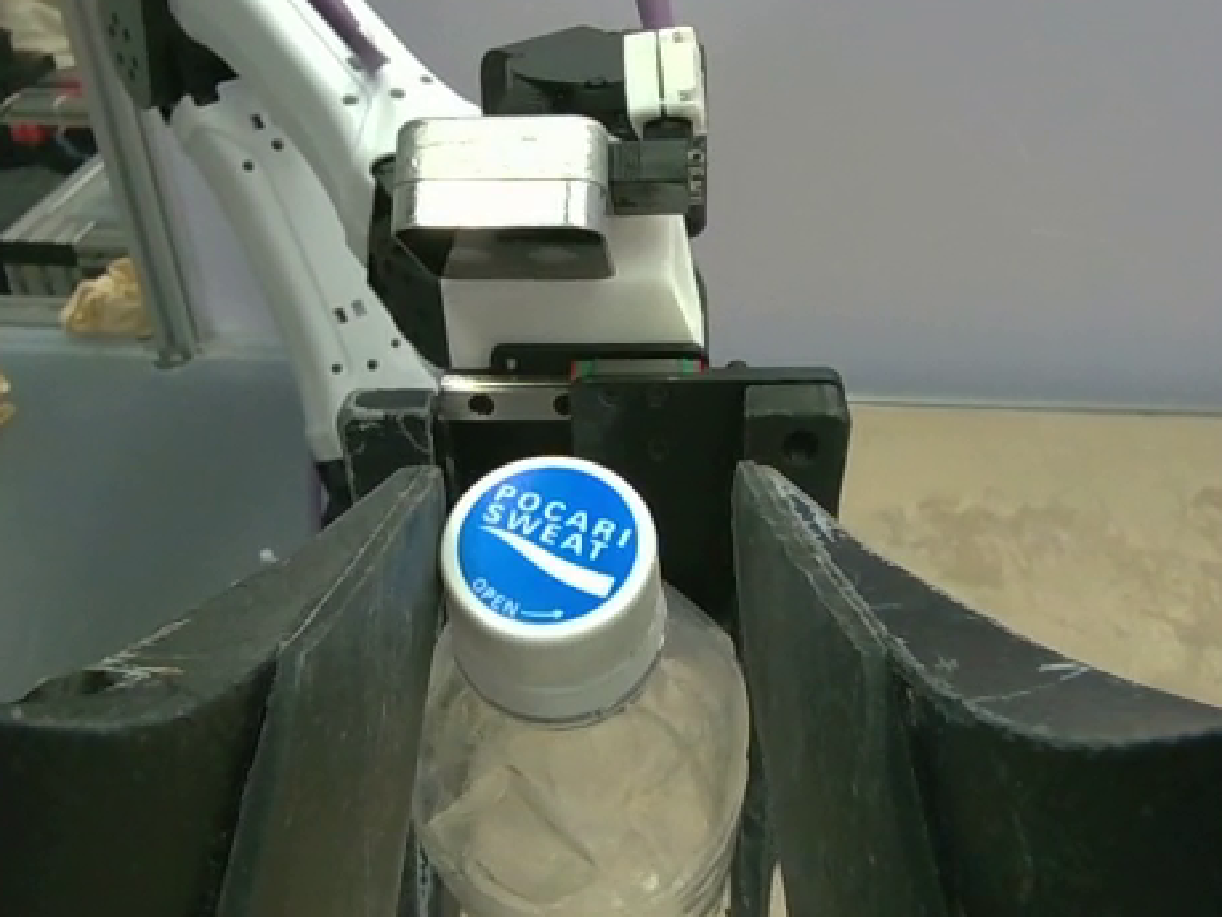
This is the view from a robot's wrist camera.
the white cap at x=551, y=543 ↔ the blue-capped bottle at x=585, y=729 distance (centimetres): 3
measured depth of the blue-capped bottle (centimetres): 14
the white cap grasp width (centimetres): 3
